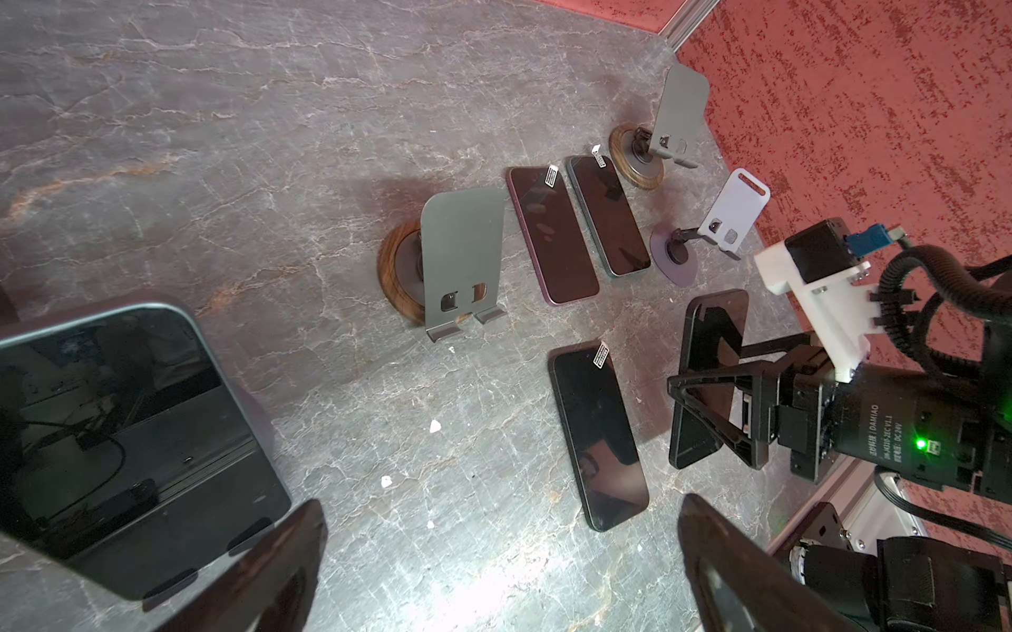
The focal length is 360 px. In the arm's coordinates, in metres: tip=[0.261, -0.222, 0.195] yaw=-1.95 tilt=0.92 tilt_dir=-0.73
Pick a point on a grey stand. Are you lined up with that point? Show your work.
Grey stand: pixel (461, 216)
Where the gripper would land if lowered straight down: (388, 486)
Error right in the picture ≈ 0.019 m
Error up in the picture ≈ 0.161 m
Picture right, in the arm's axes = (cos(yaw), sin(yaw)) = (cos(-1.95), sin(-1.95)) = (-0.370, -0.929)
Picture up, in the arm's axes = (-sin(yaw), cos(yaw)) = (0.929, -0.370)
Move = error right * picture right + error up * picture up = 0.019 * (-0.370, -0.929) + 0.161 * (0.929, -0.370) = (0.143, -0.077) m
Goal = tip + move = (0.261, -0.222) + (0.143, -0.077) = (0.404, -0.299) m
Length of the move = sqrt(0.143^2 + (-0.077)^2) = 0.162 m
Lined up (within 0.02 m)? 0.162 >= 0.02, so no
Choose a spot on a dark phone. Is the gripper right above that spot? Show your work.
Dark phone: pixel (595, 180)
Where the gripper would land if lowered straight down: (388, 486)
Error right in the picture ≈ 0.207 m
Error up in the picture ≈ 0.312 m
Picture right, in the arm's axes = (cos(yaw), sin(yaw)) = (cos(-1.95), sin(-1.95)) = (-0.370, -0.929)
Picture up, in the arm's axes = (-sin(yaw), cos(yaw)) = (0.929, -0.370)
Move = error right * picture right + error up * picture up = 0.207 * (-0.370, -0.929) + 0.312 * (0.929, -0.370) = (0.213, -0.308) m
Goal = tip + move = (0.261, -0.222) + (0.213, -0.308) = (0.474, -0.530) m
Length of the move = sqrt(0.213^2 + (-0.308)^2) = 0.374 m
Lined up (within 0.02 m)? 0.374 >= 0.02, so no
